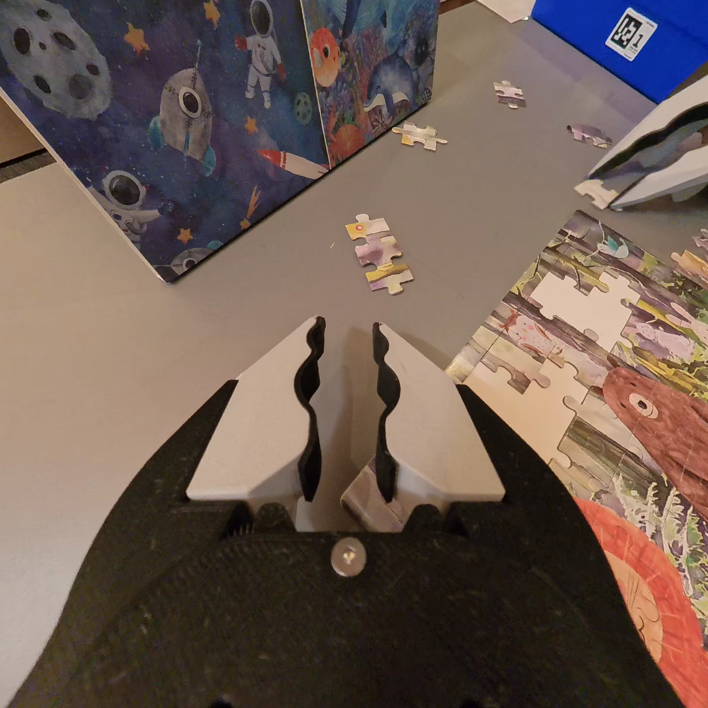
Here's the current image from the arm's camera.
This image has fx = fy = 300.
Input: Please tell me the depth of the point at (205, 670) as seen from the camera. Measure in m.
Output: Approximately 0.039 metres.
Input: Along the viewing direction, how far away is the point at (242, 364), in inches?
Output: Approximately 6.6 inches.
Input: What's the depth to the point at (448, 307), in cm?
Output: Approximately 19.9 centimetres.
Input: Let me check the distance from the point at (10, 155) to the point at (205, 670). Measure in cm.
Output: Approximately 32.7 centimetres.
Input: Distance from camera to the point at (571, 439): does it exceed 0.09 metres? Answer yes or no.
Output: Yes.
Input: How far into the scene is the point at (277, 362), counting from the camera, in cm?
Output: Approximately 10.4 centimetres.
